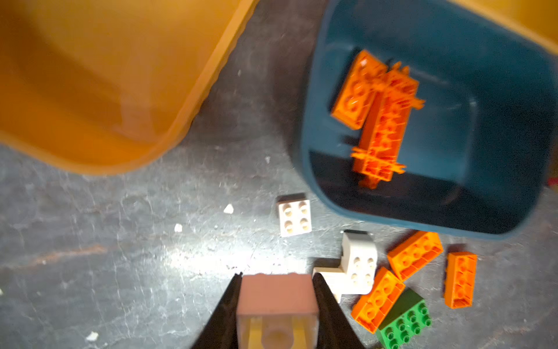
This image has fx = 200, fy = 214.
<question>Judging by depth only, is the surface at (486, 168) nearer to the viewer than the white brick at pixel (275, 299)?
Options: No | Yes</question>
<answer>No</answer>
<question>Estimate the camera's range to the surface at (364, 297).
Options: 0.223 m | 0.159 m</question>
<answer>0.223 m</answer>
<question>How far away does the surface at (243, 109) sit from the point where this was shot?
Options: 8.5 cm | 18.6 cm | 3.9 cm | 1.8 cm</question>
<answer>18.6 cm</answer>
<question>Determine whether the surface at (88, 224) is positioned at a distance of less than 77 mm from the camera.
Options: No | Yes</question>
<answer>No</answer>
